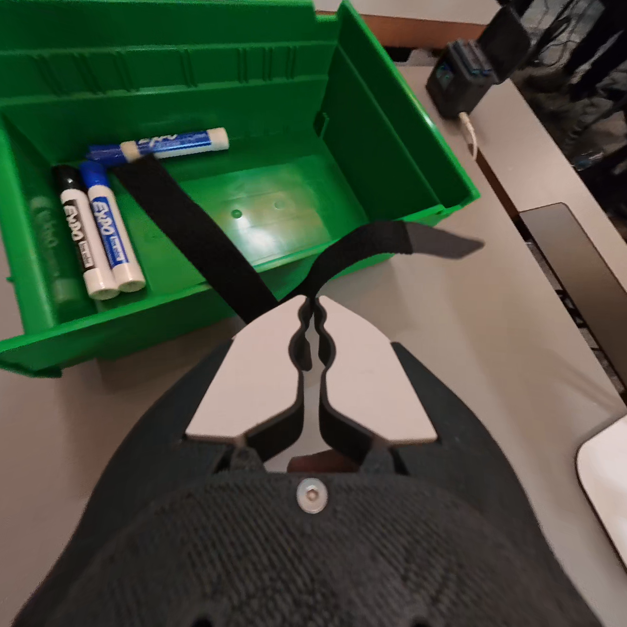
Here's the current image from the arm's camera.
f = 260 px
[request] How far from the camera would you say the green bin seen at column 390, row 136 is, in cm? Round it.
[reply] about 23cm
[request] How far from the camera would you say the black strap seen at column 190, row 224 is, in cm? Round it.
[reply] about 12cm
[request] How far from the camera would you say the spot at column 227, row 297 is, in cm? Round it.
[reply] about 13cm
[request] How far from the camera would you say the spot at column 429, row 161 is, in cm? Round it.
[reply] about 21cm
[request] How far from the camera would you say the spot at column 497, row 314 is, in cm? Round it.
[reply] about 29cm
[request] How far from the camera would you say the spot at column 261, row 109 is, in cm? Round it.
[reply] about 27cm
